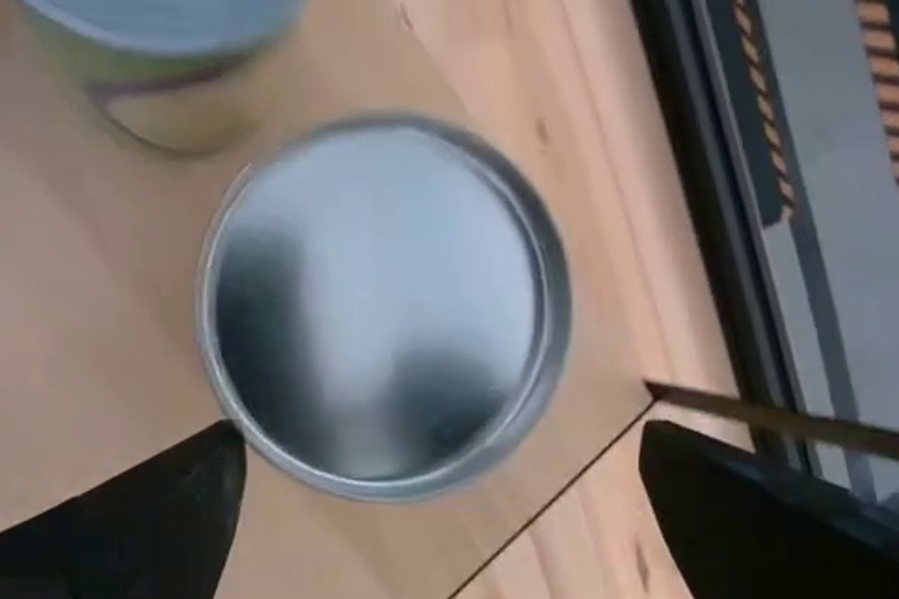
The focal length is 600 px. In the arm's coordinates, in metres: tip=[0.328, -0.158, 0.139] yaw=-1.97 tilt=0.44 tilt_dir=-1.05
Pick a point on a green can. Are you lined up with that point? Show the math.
Green can: pixel (159, 56)
Spot straight below the gripper: (342, 387)
Offset right in the picture ≈ -0.051 m
Offset up in the picture ≈ 0.071 m
Picture right, in the arm's axes = (cos(yaw), sin(yaw)) = (cos(-1.97), sin(-1.97)) = (-0.389, -0.921)
Picture up, in the arm's axes = (-sin(yaw), cos(yaw)) = (0.921, -0.389)
Move = offset right · picture right + offset up · picture up = -0.051 · (-0.389, -0.921) + 0.071 · (0.921, -0.389) = (0.085, 0.019) m
Target = tip + move = (0.328, -0.158) + (0.085, 0.019) = (0.413, -0.139) m
Length of the move = √(0.085² + 0.019²) = 0.087 m
Lined up (within 0.02 m)? 0.087 ≥ 0.02, so no
